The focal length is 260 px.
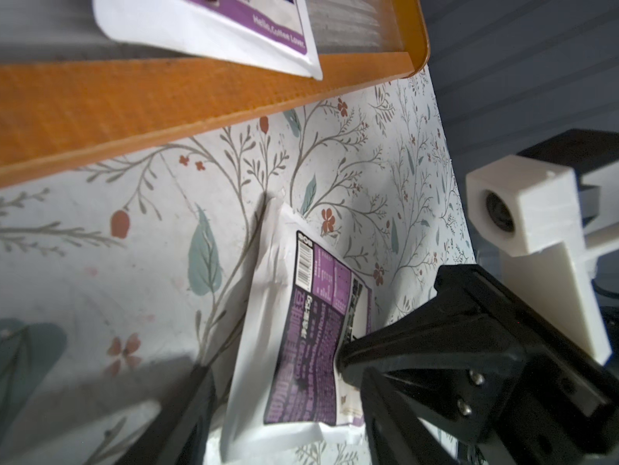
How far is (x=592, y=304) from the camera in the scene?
0.348 feet

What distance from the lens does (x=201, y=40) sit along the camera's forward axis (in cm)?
8.0

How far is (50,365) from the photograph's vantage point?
0.062 metres

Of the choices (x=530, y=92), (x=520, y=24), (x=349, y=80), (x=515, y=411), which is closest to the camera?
(x=515, y=411)

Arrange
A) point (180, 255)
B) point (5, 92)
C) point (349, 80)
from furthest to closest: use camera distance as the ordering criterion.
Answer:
point (349, 80) → point (180, 255) → point (5, 92)

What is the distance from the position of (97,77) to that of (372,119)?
0.226m

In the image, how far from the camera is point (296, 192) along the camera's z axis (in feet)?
0.489

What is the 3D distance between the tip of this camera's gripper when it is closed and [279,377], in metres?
0.019

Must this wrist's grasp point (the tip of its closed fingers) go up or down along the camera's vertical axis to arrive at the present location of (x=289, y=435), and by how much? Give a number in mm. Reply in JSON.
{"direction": "down", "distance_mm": 32}

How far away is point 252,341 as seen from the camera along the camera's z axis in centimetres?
10.8

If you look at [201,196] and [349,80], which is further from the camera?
[349,80]

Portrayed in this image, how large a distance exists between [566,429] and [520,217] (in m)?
0.086

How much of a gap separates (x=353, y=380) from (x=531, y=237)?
0.101m

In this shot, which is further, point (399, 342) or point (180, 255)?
point (399, 342)

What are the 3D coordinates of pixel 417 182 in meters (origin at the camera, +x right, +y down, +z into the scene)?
(0.127, -0.056, 0.326)

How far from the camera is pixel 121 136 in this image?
0.197ft

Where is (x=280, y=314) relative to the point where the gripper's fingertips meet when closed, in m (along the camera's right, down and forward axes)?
(-0.004, -0.016, 0.023)

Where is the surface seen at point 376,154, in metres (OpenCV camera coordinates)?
(0.059, -0.066, 0.243)

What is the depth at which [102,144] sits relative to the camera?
0.057 meters

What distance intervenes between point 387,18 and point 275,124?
0.214 m

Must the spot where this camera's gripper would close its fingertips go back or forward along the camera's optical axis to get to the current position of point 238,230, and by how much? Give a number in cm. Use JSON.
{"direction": "forward", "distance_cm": 2.0}

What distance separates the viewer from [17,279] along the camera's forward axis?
5.9cm

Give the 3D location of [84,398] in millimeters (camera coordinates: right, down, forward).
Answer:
(-63, 44, 67)

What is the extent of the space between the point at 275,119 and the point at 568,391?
0.175 m

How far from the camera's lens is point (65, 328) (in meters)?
0.065

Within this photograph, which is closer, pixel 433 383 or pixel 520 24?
pixel 433 383

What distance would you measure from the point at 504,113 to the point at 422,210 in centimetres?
30.5
